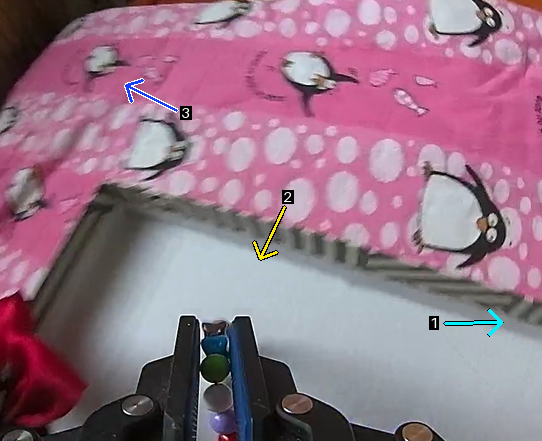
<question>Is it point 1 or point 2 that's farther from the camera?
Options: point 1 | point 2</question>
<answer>point 2</answer>
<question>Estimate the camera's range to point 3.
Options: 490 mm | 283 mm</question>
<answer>283 mm</answer>
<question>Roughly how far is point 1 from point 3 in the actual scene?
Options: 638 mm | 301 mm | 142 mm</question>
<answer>301 mm</answer>
